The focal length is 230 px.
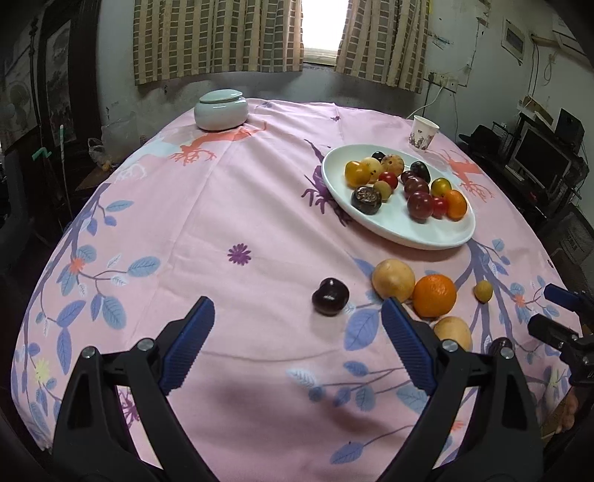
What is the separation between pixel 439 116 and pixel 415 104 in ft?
0.62

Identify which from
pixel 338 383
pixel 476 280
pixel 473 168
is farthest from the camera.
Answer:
pixel 473 168

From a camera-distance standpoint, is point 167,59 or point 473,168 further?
point 167,59

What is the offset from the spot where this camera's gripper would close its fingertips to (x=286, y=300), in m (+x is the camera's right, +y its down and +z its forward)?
(-0.010, 0.025, 0.073)

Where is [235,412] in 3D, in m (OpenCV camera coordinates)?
(-0.046, 0.133, 0.127)

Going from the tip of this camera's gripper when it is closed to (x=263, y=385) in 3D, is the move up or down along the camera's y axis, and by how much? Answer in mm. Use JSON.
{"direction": "down", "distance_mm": 81}

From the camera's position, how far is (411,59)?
746 mm

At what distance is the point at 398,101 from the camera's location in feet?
3.37

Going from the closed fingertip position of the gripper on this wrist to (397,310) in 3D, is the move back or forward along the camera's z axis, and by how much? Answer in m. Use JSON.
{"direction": "back", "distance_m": 0.034}

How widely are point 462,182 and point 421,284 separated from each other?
36.6 cm

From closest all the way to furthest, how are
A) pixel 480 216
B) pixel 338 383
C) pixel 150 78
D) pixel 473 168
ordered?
pixel 338 383 → pixel 480 216 → pixel 473 168 → pixel 150 78

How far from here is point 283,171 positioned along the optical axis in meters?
0.35

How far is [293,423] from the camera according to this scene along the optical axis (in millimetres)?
126

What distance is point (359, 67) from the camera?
2.769ft

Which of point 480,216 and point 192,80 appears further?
point 192,80

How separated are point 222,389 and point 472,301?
0.28 m

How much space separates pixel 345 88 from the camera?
3.294ft

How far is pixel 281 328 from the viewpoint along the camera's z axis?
0.18 meters

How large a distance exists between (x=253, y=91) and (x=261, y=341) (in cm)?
121.1

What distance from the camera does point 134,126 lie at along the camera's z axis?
0.79 meters

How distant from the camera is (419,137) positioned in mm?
473

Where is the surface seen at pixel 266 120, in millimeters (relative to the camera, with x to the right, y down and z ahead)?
(-78, -290, 521)

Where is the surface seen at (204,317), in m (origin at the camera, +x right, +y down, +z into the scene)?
(-0.045, 0.041, 0.100)

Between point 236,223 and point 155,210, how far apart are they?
121 millimetres

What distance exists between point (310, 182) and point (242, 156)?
14.5cm

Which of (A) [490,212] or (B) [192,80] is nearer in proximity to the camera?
(A) [490,212]

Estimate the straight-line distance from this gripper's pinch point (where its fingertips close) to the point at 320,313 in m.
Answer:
0.08
